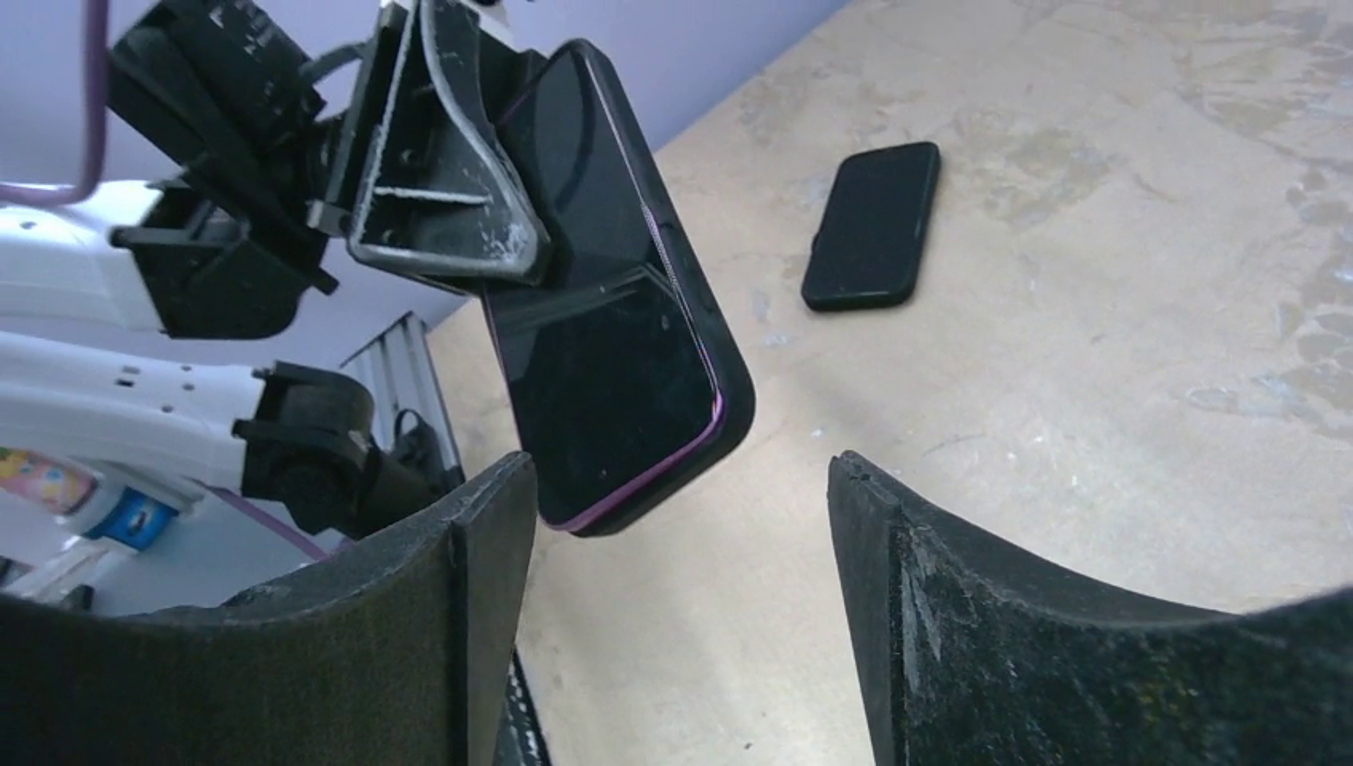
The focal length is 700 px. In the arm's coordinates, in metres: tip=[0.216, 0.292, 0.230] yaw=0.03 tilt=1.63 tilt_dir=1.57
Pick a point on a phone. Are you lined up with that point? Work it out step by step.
Phone: pixel (615, 343)
Going straight down, the gripper lands at: (924, 738)
Offset right in the image ≈ -0.020 m
Offset up in the image ≈ 0.047 m
Image right, in the arm's axes = (cos(yaw), sin(yaw)) = (cos(0.03), sin(0.03)) = (1.000, 0.030)
Image up, in the arm's axes = (-sin(yaw), cos(yaw)) = (-0.030, 1.000)
Move = offset right × image right + offset up × image up = -0.020 × (1.000, 0.030) + 0.047 × (-0.030, 1.000) = (-0.021, 0.046) m
New position = tip + move = (0.216, 0.292) + (-0.021, 0.046) = (0.195, 0.338) m
Length of the move = √((-0.021)² + 0.046²) = 0.051 m
Lined up (within 0.02 m)? 0.051 ≥ 0.02, so no
